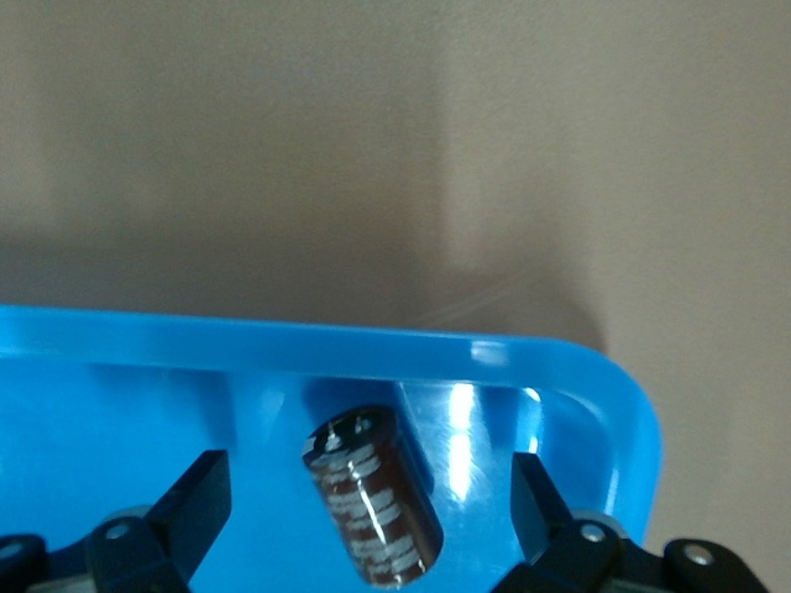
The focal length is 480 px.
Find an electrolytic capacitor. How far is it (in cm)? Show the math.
Location: (355, 456)
Edge pixels: (333, 518), (416, 478)
Span in pixels = sqrt((416 - 333)^2 + (518 - 478)^2) = 92 px
Physical span ≈ 2.7 cm
Distance from the camera = focal length * physical span / span in pixels = 480 * 2.7 / 92 = 14.1 cm
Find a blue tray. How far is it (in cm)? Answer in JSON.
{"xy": [114, 398], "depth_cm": 15.5}
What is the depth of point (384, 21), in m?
0.128
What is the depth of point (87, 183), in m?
0.140
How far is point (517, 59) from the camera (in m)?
0.130
